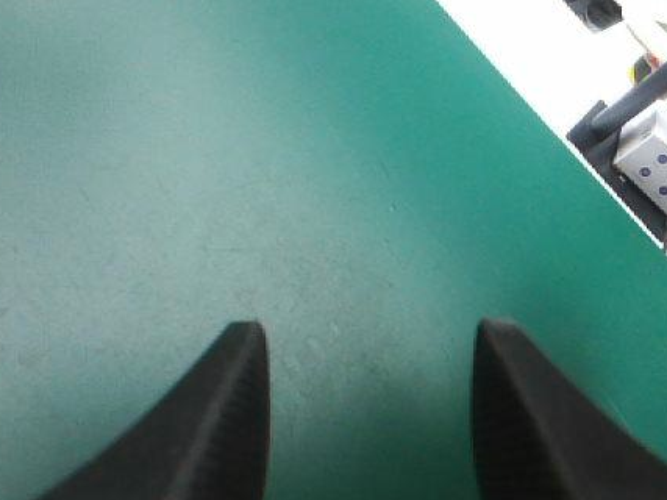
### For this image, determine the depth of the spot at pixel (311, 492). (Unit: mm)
385 millimeters.

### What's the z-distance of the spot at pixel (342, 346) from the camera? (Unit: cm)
44.6 centimeters.

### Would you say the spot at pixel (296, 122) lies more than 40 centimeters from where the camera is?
Yes.

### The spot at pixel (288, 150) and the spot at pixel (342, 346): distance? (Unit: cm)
14.4 centimeters.

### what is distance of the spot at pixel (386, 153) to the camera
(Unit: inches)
22.7 inches.

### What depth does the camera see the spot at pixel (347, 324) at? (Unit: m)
0.458 meters.

